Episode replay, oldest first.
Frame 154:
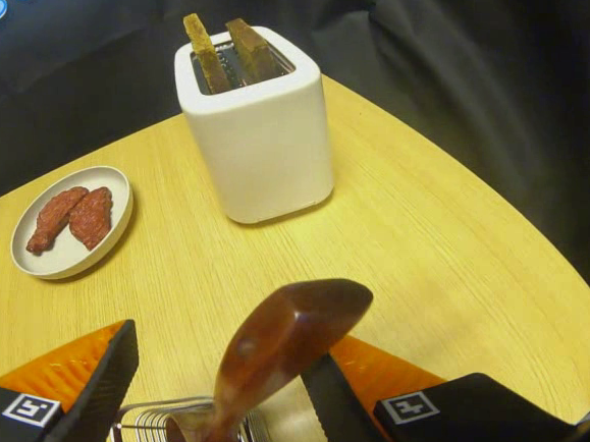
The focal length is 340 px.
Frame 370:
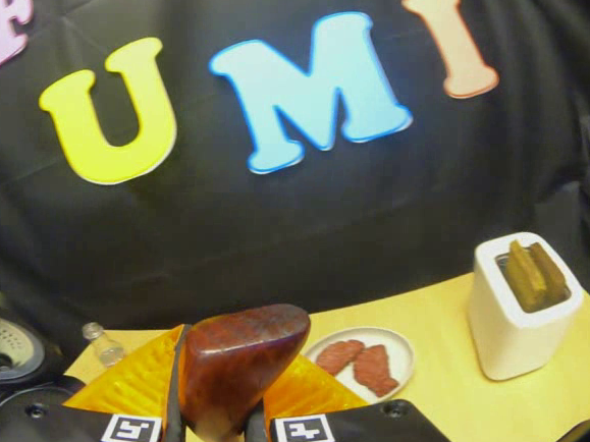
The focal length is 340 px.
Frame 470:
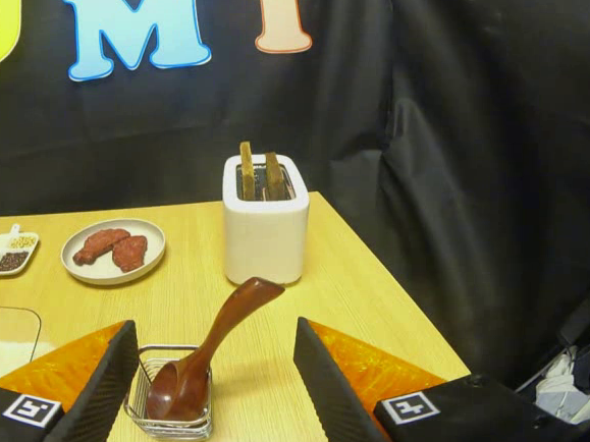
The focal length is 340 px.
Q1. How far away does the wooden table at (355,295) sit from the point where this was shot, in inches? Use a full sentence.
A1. The z-distance from the camera to the wooden table at (355,295) is 19.7in.

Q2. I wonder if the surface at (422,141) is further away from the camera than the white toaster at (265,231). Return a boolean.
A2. true

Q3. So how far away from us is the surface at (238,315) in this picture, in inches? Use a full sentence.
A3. From the lens, the surface at (238,315) is about 10.4in away.

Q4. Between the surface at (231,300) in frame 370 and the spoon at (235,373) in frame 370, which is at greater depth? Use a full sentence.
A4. Of the two, the surface at (231,300) in frame 370 and the spoon at (235,373) in frame 370, the farther is the surface at (231,300) in frame 370.

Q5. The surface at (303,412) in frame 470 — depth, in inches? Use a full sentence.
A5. The surface at (303,412) in frame 470 sits 12.2in from the camera.

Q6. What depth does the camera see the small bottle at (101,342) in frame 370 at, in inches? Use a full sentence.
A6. The camera is separated from the small bottle at (101,342) in frame 370 by 19.9in.

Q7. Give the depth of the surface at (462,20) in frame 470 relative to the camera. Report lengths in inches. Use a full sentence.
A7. The picture puts the surface at (462,20) in frame 470 at a depth of 24.7in.

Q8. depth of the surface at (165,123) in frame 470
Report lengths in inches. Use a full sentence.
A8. The camera sees the surface at (165,123) in frame 470 at a depth of 29.5in.

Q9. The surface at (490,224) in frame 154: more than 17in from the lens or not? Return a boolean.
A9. false

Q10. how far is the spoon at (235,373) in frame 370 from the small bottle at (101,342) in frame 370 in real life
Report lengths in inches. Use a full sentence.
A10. The Euclidean distance from the small bottle at (101,342) in frame 370 to the spoon at (235,373) in frame 370 measures 23.5in.

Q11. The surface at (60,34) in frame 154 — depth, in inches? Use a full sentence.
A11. The surface at (60,34) in frame 154 sits 15.5in from the camera.

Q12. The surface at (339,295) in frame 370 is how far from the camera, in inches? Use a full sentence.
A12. The depth of the surface at (339,295) in frame 370 is 30.9in.

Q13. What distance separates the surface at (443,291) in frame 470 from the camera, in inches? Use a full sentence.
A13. The surface at (443,291) in frame 470 has a depth from the camera of 34.3in.

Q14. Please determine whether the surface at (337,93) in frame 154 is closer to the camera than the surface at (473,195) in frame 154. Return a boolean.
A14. false

